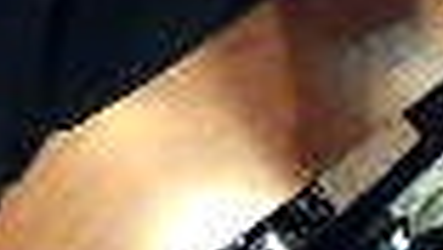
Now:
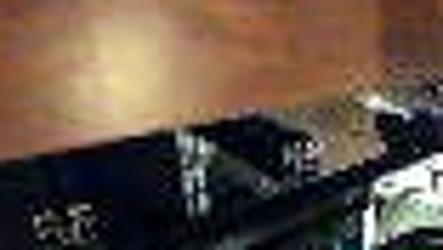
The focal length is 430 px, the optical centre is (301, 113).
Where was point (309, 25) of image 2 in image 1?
[268, 114]
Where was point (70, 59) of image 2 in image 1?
out of view
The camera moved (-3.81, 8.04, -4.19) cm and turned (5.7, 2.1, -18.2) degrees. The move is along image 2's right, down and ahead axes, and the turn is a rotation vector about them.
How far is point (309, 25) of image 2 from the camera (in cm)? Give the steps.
Same point in image 1: (268, 114)
Lens distortion: small
With the camera's turn undone = (268, 114) rotated by (-5.7, -2.1, 18.2) degrees = (247, 143)
Parallax in y = 143 − 25 = 118 px
Pixels from centre = 143 − 113 = 30 px
Depth = (focal length × move down − pixels from centre × move ahead) / parallax = (430 × 8.04 − 30 × (-4.19)) / 118 = (3457.2 − (-125.7)) / 118 = 3582.9 / 118 = 30.4 cm
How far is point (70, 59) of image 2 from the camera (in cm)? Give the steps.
Same point in image 1: out of view, so can't triangulate
Depth by eye ≈ 20.9 cm
